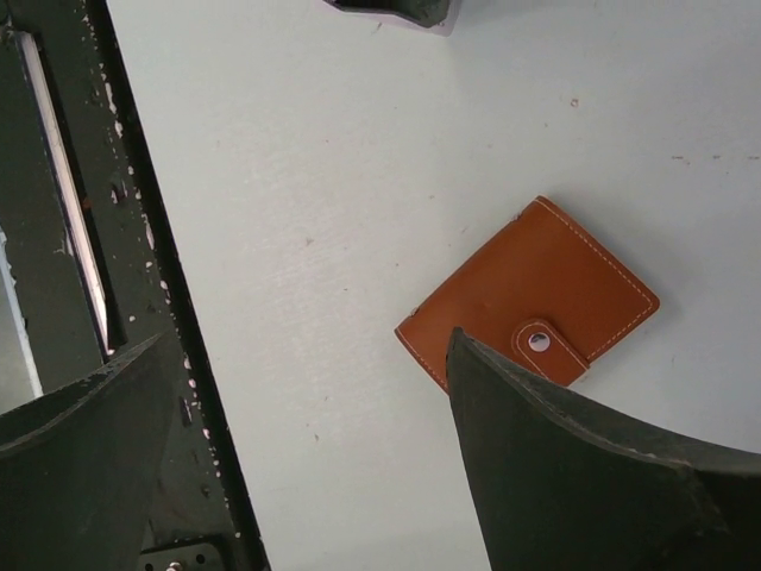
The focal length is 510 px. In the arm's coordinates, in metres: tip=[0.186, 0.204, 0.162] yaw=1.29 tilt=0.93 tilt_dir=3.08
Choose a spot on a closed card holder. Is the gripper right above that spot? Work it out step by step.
Closed card holder: at (528, 297)
Spot straight below the gripper: (388, 316)
Error right in the image ~ 0.073 m
Error up in the image ~ 0.012 m
Image right, in the arm's axes = (cos(yaw), sin(yaw)) = (cos(1.29), sin(1.29)) = (0.277, 0.961)
Image up, in the arm's axes = (-sin(yaw), cos(yaw)) = (-0.961, 0.277)
Move = error right * image right + error up * image up = 0.073 * (0.277, 0.961) + 0.012 * (-0.961, 0.277) = (0.009, 0.073) m
New position = tip + move = (0.186, 0.204) + (0.009, 0.073) = (0.195, 0.277) m
Distance to move = sqrt(0.009**2 + 0.073**2) = 0.074 m
Lined up (within 0.02 m)? 0.074 >= 0.02, so no
